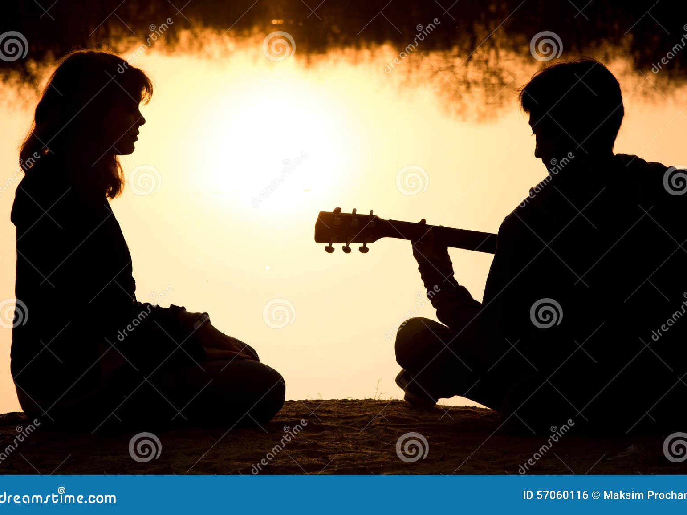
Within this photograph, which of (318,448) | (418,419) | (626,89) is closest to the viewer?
(318,448)

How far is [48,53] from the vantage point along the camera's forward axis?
32.2 feet

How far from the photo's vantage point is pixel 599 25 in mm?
9849

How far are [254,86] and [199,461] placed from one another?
549 cm

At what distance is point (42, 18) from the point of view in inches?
392

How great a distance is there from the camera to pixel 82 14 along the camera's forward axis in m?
9.63

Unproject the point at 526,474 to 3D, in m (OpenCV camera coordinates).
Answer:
(0.66, 0.78, 2.84)

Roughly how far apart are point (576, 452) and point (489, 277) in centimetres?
87

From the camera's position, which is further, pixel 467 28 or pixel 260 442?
pixel 467 28

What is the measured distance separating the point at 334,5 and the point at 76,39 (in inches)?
125

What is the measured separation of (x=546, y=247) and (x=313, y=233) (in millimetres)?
1498

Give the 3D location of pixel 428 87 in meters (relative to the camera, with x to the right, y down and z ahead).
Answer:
(0.94, -1.89, 8.72)

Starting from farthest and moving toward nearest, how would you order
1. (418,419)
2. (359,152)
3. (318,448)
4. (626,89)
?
1. (626,89)
2. (359,152)
3. (418,419)
4. (318,448)

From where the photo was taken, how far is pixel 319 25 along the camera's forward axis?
31.1ft

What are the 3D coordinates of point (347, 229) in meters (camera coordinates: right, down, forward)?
(0.02, -0.16, 4.42)

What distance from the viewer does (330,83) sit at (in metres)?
8.34

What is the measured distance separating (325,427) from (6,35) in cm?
827

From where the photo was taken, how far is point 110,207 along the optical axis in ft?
11.9

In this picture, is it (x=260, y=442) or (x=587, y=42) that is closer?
(x=260, y=442)

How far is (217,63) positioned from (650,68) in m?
5.25

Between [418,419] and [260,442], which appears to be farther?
[418,419]

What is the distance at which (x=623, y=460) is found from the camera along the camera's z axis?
3.02 m

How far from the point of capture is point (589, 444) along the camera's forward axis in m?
3.36
